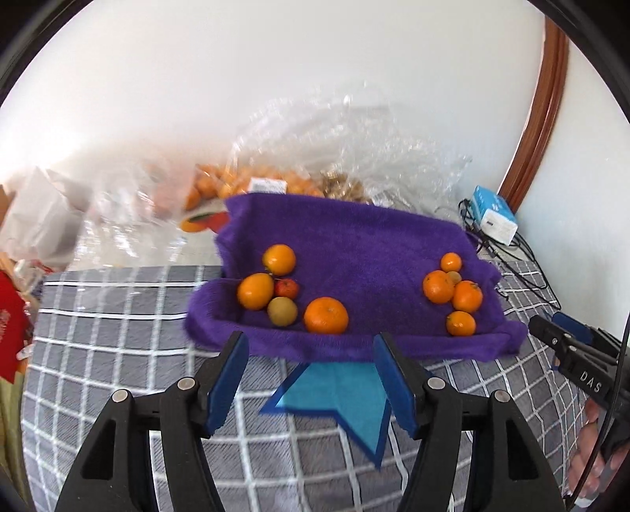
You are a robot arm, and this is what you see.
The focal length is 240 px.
- Check if pixel (299, 93) is closer to camera than pixel (216, 305).
(a) No
(b) Yes
- (a) No
- what is distance of pixel (194, 113) to the camera
(a) 0.313 metres
(b) 0.168 metres
(c) 0.582 metres
(d) 1.082 metres
- (a) 0.313 metres
- Quick one: depth of pixel (188, 203)?
(a) 0.675 metres
(b) 0.319 metres
(c) 0.151 metres
- (b) 0.319 metres
- Estimate depth: the purple towel at (354, 244).
(a) 0.313 metres
(b) 0.172 metres
(c) 0.571 metres
(d) 1.040 metres
- (a) 0.313 metres
- From the camera, how far is pixel (467, 327)?
(a) 0.028 metres
(b) 0.218 metres
(c) 0.111 metres
(d) 0.056 metres
- (b) 0.218 metres
